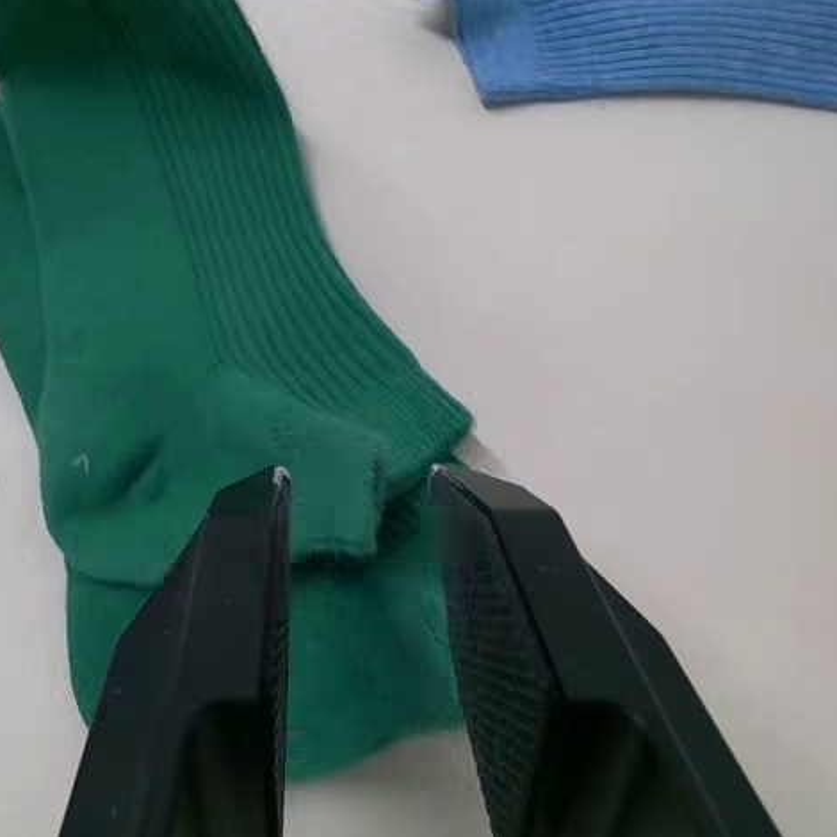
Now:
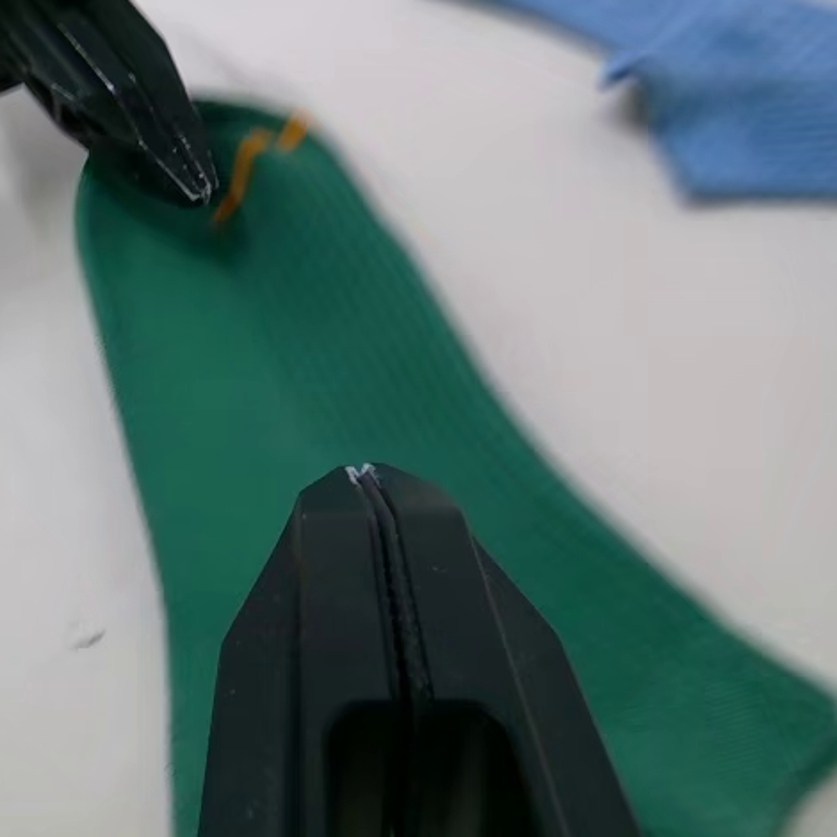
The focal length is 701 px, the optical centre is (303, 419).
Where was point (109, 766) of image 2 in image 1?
[1, 622]
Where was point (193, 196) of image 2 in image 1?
moved
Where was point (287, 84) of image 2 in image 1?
hidden
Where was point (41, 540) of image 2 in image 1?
out of view
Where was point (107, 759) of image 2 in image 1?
[0, 618]
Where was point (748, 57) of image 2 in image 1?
out of view
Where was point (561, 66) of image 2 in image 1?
out of view
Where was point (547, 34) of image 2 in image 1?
out of view
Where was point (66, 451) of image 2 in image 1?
out of view
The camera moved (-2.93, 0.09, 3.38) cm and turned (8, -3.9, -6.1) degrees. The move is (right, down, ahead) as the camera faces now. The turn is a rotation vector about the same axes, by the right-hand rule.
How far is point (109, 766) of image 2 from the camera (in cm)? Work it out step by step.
Match in image 1: (1, 622)
Lens distortion: small
Corrected for the turn = (1, 622) rotated by (-8, 3.9, 6.1) degrees = (18, 693)
Disparity in x = 18 − 109 = -91 px
Pixels from centre = 18 − 303 = -285 px
Depth = (focal length × move right − pixels from centre × move ahead) ÷ disparity = (701 × (-2.93) − (-285) × 3.38) ÷ (-91) = (-2053.93 − (-963.3)) ÷ (-91) = -1090.63 ÷ (-91) = 12.0 cm
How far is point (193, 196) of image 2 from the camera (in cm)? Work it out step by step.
Match in image 1: it moved, so can't triangulate
Depth by eye ≈ 16.6 cm
